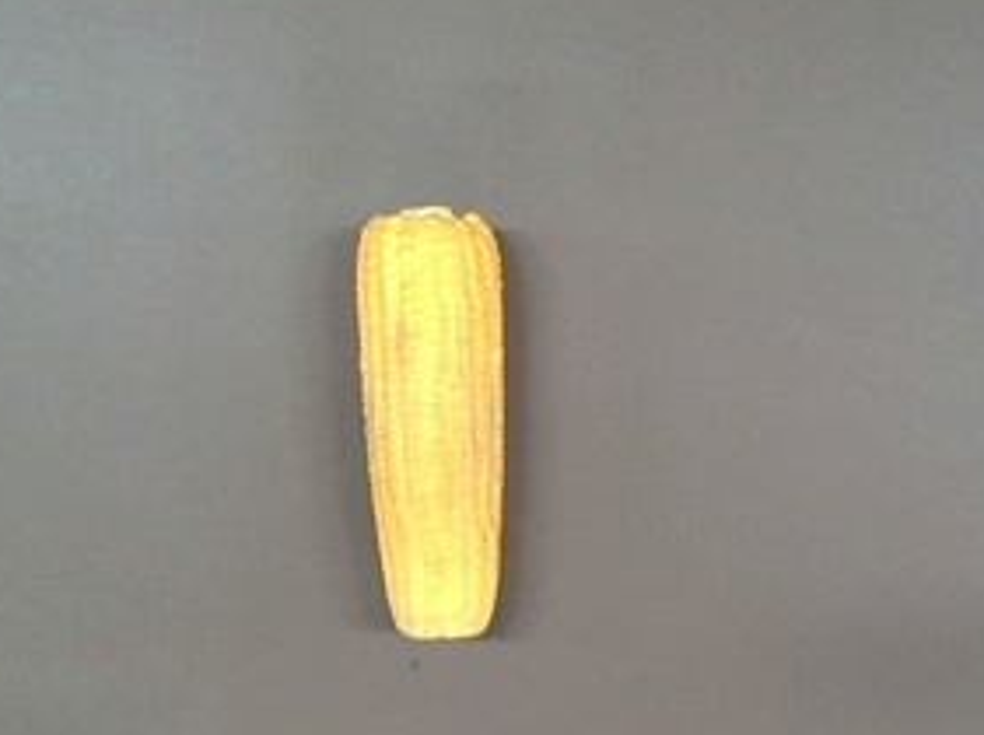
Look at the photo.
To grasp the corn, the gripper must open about 4.8 cm.
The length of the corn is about 15.2 cm.
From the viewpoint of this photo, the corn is 46.2 cm away.
